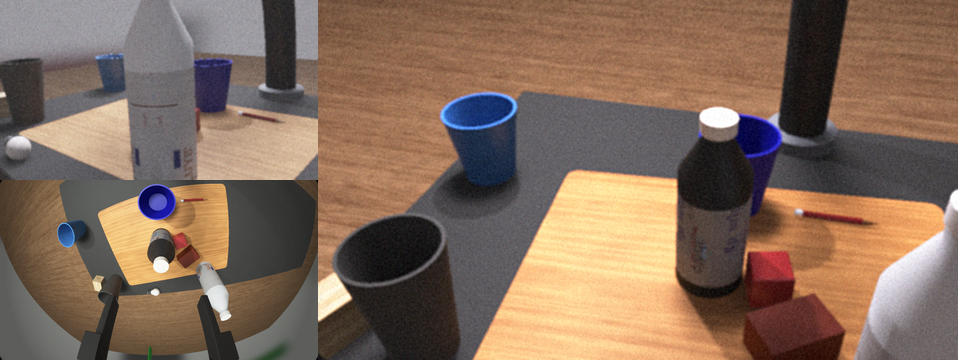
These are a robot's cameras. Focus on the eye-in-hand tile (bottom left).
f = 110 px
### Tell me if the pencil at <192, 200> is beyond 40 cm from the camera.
no

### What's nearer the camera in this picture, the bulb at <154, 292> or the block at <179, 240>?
block

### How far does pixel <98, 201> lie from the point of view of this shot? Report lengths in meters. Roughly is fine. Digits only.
0.28

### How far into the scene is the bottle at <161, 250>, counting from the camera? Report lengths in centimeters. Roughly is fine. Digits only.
23

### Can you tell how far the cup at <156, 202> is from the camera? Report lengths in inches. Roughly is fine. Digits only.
11

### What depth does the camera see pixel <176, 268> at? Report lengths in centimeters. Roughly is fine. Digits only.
42

